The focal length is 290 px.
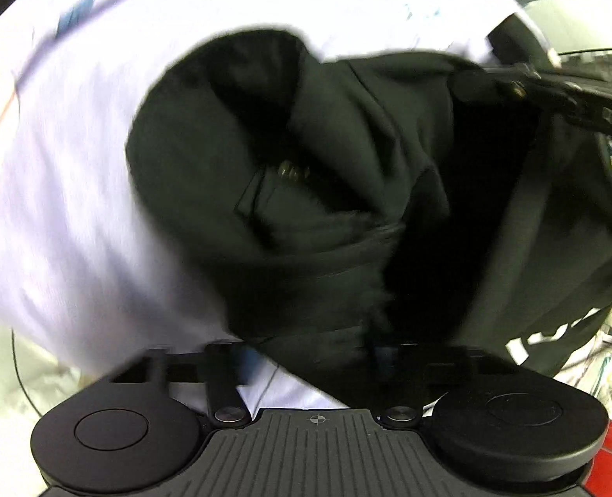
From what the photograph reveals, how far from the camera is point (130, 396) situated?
0.199 feet

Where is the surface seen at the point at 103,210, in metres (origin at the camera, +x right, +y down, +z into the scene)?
(-0.113, -0.022, 0.133)

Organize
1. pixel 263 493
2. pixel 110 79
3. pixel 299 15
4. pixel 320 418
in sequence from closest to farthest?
pixel 263 493
pixel 320 418
pixel 110 79
pixel 299 15

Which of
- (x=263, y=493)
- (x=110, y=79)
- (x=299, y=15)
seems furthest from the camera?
(x=299, y=15)

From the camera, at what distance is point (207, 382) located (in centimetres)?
7.6

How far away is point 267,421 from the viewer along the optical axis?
2.45 inches

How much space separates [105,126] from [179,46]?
0.222ft

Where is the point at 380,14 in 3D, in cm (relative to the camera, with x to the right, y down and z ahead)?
(6.5, -21.1, 19.2)

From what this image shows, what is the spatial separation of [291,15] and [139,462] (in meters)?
0.250

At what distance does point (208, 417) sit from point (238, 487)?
0.99 inches

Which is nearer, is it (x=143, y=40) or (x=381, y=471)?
(x=381, y=471)

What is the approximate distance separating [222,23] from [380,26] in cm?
13.6

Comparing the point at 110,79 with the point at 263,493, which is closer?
the point at 263,493

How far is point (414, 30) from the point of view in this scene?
0.678 feet

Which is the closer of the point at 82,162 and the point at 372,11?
the point at 82,162

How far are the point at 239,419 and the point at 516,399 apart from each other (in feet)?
0.237

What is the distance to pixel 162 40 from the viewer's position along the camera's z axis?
133 mm

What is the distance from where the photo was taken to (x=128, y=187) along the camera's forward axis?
5.41 inches

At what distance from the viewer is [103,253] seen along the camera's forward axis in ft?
0.443

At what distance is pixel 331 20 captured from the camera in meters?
0.176

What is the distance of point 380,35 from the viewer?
0.194 m

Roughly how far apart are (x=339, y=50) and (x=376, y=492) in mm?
243

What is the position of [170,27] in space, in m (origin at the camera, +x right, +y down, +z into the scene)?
(-0.089, -0.144, 0.132)
